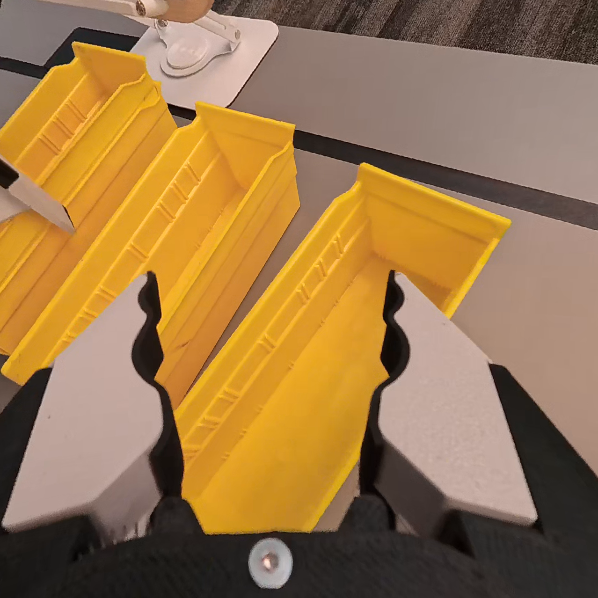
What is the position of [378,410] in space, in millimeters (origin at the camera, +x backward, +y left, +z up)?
(-78, -16, -23)

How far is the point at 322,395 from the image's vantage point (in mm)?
318

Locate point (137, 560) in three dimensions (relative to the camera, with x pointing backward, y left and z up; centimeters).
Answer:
(-4.9, 2.2, -3.5)

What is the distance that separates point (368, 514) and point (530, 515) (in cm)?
2.5

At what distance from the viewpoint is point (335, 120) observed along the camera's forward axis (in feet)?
1.42

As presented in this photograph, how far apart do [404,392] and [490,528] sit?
1.10 inches

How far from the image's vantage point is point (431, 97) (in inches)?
16.38

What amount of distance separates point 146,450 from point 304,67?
516mm

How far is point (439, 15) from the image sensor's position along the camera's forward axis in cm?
146.6

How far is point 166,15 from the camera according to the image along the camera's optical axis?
35.7 cm

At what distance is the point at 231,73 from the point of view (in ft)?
1.62

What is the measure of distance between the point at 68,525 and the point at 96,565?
12 millimetres

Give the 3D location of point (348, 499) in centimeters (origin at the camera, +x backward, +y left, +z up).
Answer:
(-28.9, -3.6, -15.3)

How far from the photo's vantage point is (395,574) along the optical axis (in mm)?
50

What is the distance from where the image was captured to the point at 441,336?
99 mm

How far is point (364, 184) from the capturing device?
28.2cm

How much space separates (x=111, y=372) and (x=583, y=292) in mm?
351
